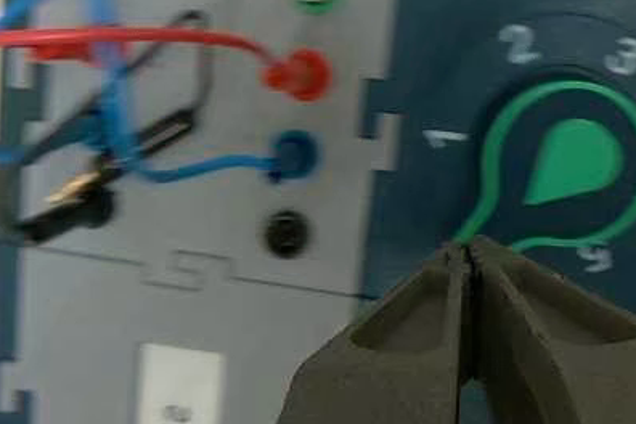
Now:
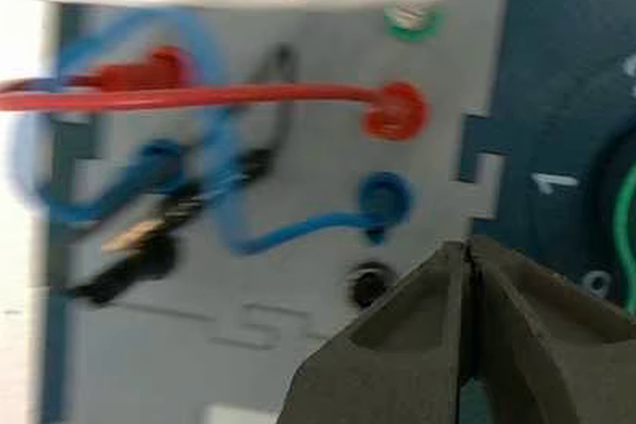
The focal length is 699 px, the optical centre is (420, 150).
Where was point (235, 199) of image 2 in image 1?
[163, 153]
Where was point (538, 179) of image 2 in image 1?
[431, 134]
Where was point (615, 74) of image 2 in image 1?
[495, 42]
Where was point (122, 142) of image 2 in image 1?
[64, 100]
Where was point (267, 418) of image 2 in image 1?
[198, 355]
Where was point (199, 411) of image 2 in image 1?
[137, 349]
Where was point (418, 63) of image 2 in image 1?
[323, 33]
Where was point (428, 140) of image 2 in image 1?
[333, 101]
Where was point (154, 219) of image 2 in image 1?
[93, 172]
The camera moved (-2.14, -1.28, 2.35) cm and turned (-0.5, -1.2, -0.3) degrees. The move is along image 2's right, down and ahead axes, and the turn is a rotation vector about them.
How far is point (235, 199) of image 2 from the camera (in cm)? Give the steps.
Same point in image 1: (163, 153)
Lens distortion: small
Corrected for the turn = (163, 153) rotated by (0.5, 1.2, 0.3) degrees = (179, 146)
Disparity in x = 179 - 235 = -56 px
Pixels from centre = 179 - 420 = -241 px
Depth = (focal length · move right - pixels from centre · move ahead) / disparity = (699 · (-2.14) - (-241) · 2.35) / (-56) = (-1495.86 - (-566.35)) / (-56) = -929.51 / (-56) = 16.6 cm
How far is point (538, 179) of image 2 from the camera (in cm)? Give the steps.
Same point in image 1: (431, 134)
Lens distortion: small
Corrected for the turn = (431, 134) rotated by (0.5, 1.2, 0.3) degrees = (446, 128)
Disparity in x = 446 - 538 = -92 px
Pixels from centre = 446 - 420 = 26 px
Depth = (focal length · move right - pixels from centre · move ahead) / disparity = (699 · (-2.14) - 26 · 2.35) / (-92) = (-1495.86 - 61.1) / (-92) = -1556.96 / (-92) = 16.9 cm
